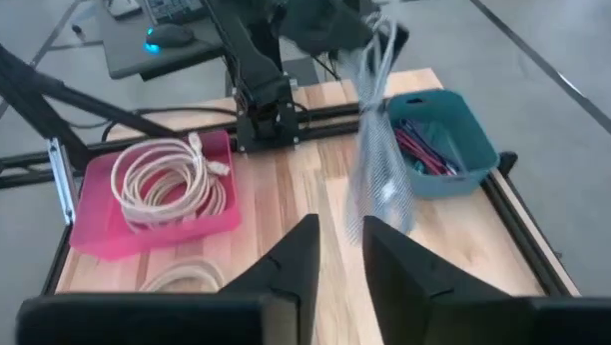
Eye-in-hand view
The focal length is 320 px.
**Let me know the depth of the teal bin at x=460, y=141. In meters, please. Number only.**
0.61

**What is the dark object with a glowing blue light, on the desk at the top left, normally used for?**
Moving a computer's pointer

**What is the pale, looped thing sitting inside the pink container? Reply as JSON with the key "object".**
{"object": "coiled cable"}

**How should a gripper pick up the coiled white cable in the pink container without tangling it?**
Grasp several loops of the coil together and lift it slowly straight up.

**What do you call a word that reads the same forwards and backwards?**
A palindrome

